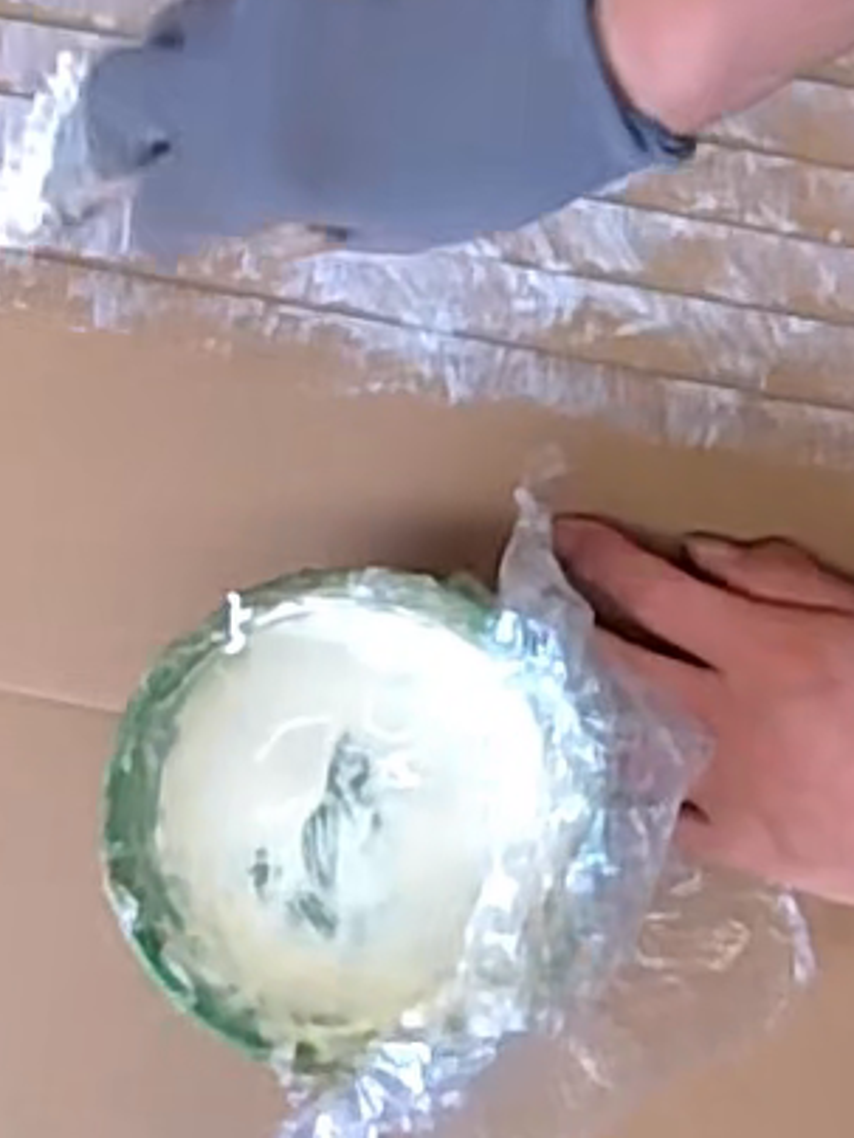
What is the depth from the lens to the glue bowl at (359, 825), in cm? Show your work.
Edges: (326, 570), (326, 1079)
Physical span across the line of sight ≈ 14.3 cm
Apparent span = 1079 - 570 = 509 px
Focal length ≈ 1600 px
Distance from the camera = focal length · physical span / apparent span = 1600 · 14.3 / 509 = 45.0 cm
